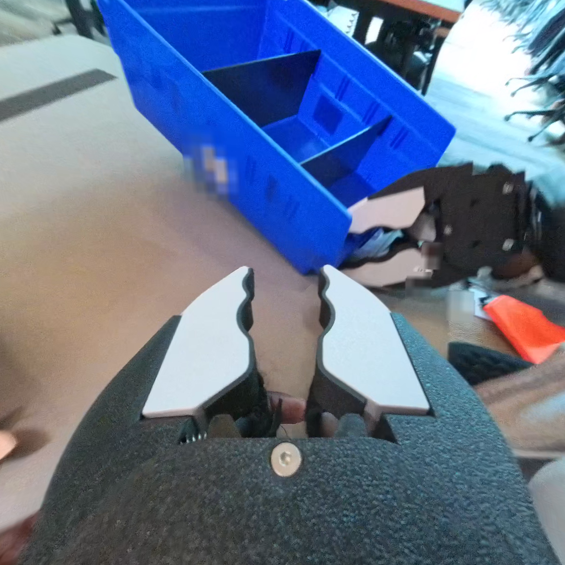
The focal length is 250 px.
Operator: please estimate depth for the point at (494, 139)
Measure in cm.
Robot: 229.5cm
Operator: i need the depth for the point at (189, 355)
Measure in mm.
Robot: 77mm
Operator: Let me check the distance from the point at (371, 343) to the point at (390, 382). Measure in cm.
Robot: 1.4cm
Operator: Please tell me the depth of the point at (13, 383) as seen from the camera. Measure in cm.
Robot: 16.7cm
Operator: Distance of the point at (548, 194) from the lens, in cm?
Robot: 12.1cm
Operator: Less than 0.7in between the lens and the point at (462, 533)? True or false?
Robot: false
